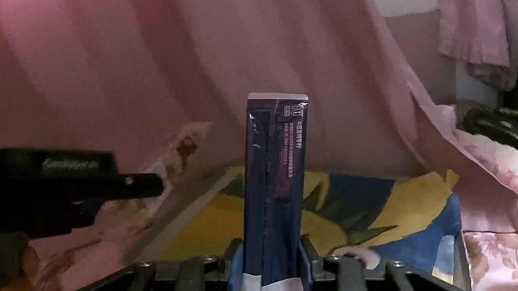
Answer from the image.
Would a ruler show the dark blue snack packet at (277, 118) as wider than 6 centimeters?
no
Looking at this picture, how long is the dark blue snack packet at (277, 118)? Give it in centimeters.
around 8.2 centimeters
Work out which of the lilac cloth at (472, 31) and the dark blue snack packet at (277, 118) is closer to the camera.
The nearer one is the dark blue snack packet.
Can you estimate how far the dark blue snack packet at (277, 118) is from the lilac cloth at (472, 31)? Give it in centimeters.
I get 62.8 centimeters.
